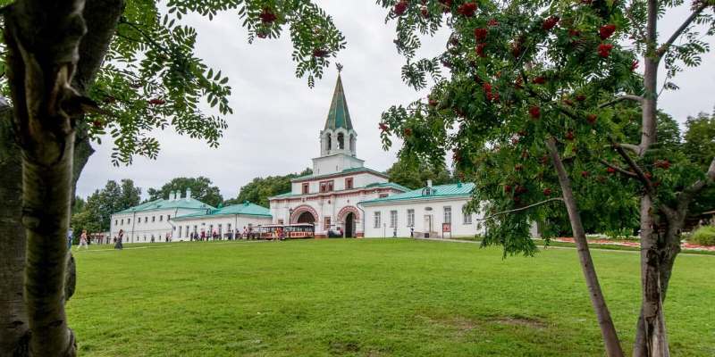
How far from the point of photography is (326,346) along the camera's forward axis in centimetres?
575

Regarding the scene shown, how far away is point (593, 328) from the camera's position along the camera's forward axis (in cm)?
688

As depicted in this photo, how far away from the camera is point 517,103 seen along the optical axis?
3441 millimetres

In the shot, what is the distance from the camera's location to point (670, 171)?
13.7 feet

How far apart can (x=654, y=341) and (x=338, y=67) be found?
420cm

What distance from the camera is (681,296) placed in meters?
9.48

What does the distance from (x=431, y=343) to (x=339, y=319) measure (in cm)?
178

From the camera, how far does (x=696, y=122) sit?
32656mm

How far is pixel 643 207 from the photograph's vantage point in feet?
15.2

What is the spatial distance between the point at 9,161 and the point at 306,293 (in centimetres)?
827

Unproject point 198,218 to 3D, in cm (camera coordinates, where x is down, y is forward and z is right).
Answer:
(596, 6269, -2377)

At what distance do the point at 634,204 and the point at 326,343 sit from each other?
14.2ft

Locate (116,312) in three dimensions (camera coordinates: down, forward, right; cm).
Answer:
(240, 746, -430)

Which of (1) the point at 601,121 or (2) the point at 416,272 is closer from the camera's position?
(1) the point at 601,121

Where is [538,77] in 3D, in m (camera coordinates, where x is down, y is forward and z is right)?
(-0.90, 3.73, 1.61)

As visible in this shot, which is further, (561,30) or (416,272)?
(416,272)

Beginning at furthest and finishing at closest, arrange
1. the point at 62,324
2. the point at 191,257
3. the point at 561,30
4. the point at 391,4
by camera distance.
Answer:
the point at 191,257
the point at 391,4
the point at 561,30
the point at 62,324

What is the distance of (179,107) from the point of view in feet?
10.9

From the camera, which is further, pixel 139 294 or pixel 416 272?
pixel 416 272

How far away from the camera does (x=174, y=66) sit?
2.61 m

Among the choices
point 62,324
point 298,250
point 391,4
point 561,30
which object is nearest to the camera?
point 62,324

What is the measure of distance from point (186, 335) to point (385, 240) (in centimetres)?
2719

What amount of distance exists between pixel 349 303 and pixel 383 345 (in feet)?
8.71
